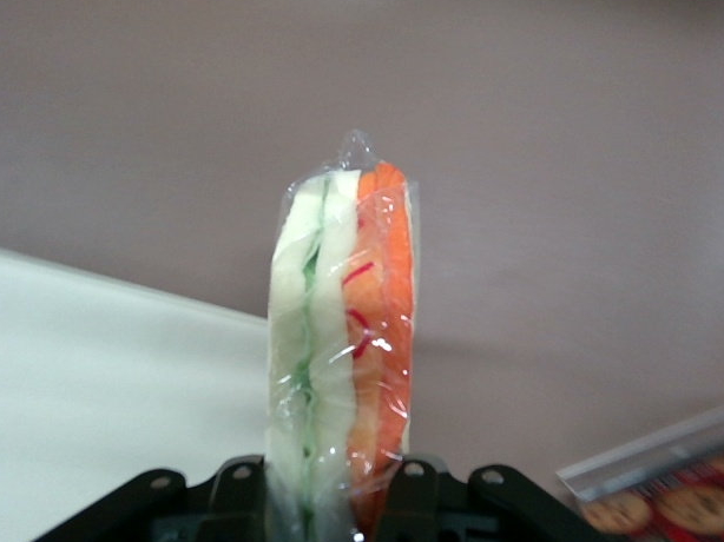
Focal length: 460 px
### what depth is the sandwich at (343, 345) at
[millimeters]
121

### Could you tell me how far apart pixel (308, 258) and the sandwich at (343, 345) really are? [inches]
1.1

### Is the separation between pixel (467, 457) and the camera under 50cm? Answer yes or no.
yes

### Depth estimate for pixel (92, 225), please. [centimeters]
39.8

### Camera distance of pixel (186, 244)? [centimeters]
39.5

